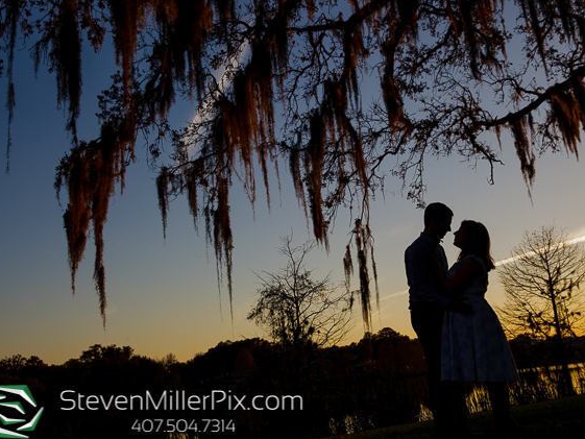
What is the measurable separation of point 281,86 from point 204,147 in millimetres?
1771

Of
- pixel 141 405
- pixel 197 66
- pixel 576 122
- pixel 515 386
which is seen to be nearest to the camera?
pixel 197 66

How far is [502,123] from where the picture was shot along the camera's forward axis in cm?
724

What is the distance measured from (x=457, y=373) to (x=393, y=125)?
476cm

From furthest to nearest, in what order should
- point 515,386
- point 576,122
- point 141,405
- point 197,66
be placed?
point 515,386 > point 141,405 > point 576,122 > point 197,66

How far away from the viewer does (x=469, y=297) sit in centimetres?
312

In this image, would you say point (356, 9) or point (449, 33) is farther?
point (449, 33)

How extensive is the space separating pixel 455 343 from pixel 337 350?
34.8 ft

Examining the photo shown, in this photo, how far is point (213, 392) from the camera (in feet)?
28.2

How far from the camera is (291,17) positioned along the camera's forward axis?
583cm

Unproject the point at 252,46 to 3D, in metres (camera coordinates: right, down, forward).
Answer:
(-0.47, -2.06, 5.64)

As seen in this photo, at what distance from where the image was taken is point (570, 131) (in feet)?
20.5

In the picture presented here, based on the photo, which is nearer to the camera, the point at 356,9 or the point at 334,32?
the point at 356,9

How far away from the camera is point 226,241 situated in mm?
6123

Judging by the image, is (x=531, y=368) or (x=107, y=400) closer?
(x=107, y=400)

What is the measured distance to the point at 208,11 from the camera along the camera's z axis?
4.99 meters

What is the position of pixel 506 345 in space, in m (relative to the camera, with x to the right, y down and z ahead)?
(1.39, 0.82, 3.05)

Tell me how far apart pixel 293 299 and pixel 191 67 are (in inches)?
420

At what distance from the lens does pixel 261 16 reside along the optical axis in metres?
5.54

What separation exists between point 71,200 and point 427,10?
580 centimetres

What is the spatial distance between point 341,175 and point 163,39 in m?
3.74

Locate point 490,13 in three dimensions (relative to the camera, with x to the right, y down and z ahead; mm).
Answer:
(2377, -2478, 5643)

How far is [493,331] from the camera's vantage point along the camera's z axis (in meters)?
3.04
